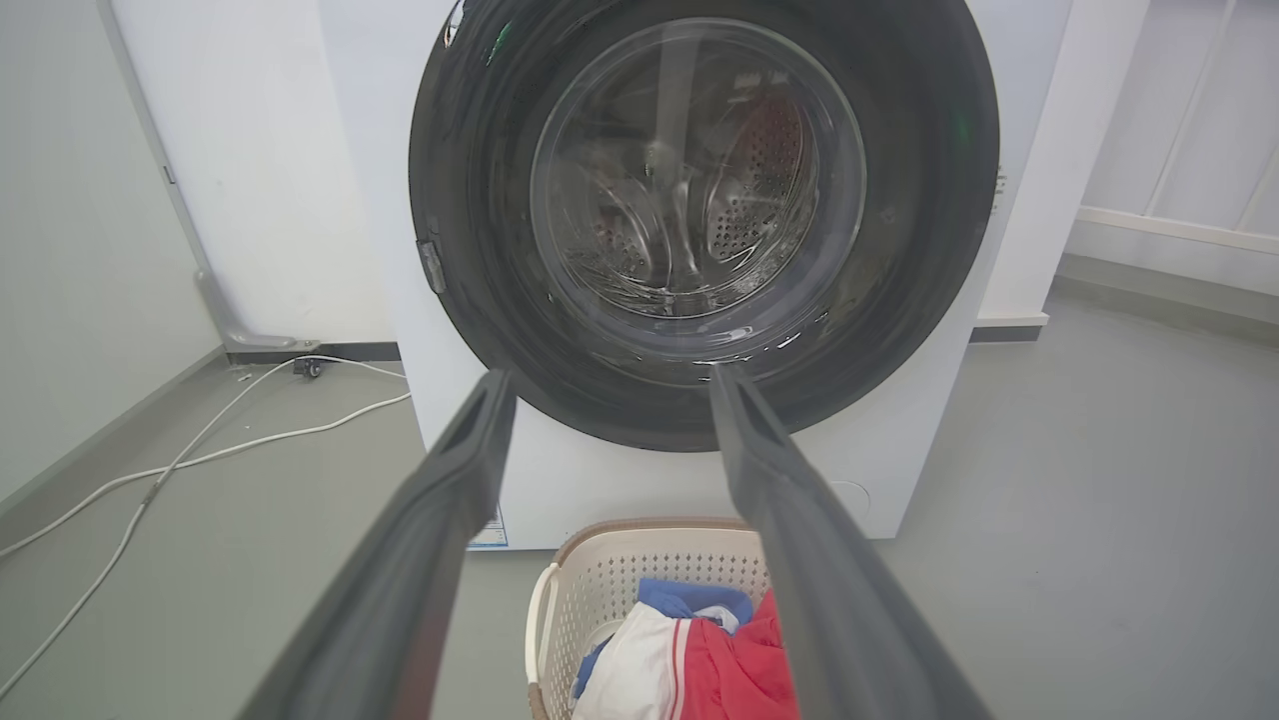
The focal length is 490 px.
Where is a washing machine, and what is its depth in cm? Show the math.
Position in the image: (681, 183)
Endpoints: (385, 274), (988, 274)
Apparent size = 988 − 385 = 603 px
Real size ≈ 59.5 cm
Distance from the camera = focal length × real size ÷ apparent size = 490 × 59.5 ÷ 603 = 48.3 cm
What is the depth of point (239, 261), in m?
1.069
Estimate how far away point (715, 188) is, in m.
0.480
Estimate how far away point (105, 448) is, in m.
0.867
